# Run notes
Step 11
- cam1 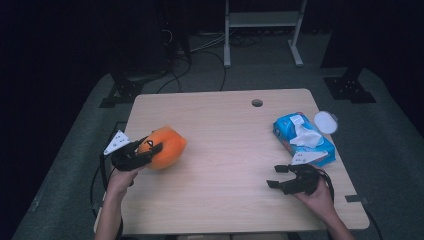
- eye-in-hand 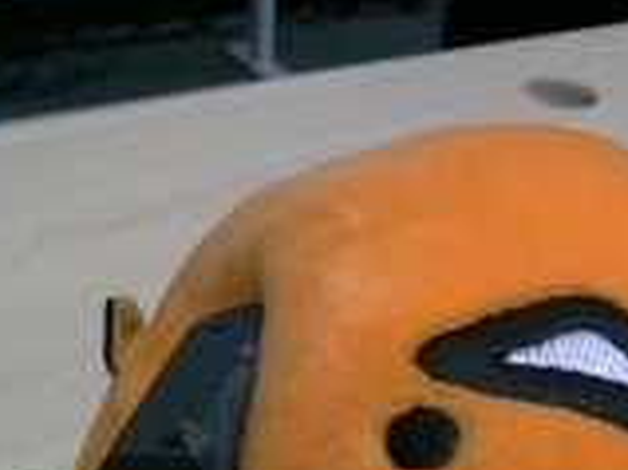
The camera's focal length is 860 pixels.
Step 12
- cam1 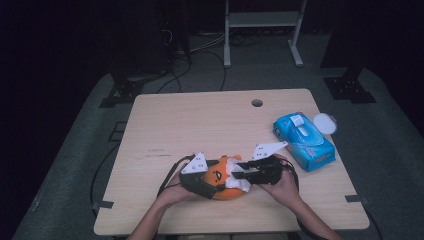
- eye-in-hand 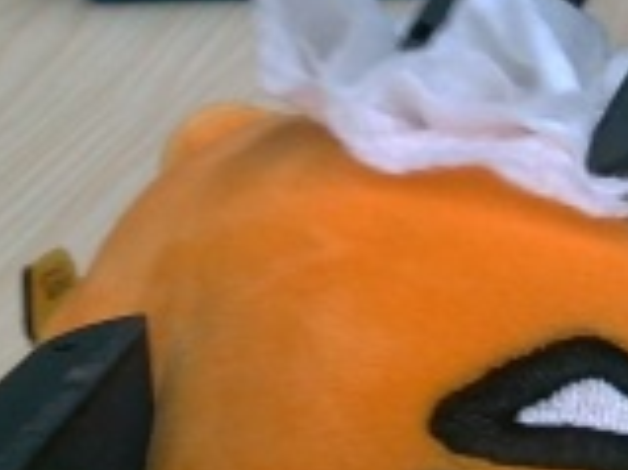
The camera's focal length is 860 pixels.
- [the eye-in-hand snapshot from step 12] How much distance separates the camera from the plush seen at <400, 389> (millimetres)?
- approx. 79 mm
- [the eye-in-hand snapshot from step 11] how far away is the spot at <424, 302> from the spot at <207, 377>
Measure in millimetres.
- approx. 23 mm
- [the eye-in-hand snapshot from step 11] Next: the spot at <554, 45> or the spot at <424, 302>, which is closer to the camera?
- the spot at <424, 302>
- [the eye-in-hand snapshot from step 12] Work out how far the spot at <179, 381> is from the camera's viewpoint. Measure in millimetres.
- approx. 90 mm
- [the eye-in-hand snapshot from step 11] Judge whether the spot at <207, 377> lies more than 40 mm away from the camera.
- yes
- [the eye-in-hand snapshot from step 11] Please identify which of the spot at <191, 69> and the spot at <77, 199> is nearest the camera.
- the spot at <77, 199>
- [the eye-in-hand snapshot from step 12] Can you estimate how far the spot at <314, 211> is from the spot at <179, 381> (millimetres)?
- approx. 29 mm
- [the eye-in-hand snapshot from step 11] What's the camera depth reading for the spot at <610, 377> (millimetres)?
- approx. 77 mm
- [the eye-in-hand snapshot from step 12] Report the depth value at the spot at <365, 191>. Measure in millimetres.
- approx. 109 mm
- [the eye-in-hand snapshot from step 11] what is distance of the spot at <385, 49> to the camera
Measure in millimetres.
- approx. 2555 mm
